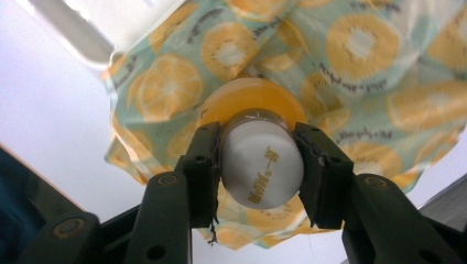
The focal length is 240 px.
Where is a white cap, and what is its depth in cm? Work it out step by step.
Location: (261, 166)
Endpoints: (262, 121), (262, 208)
Span in the image = 208 - 121 = 87 px
Real span ~ 3.2 cm
Distance = focal length * real span / span in the image = 240 * 3.2 / 87 = 8.8 cm
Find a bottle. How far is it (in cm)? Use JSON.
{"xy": [254, 108], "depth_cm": 11.1}
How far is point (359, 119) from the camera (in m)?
0.168
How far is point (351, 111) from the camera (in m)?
0.173
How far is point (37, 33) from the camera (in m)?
0.221
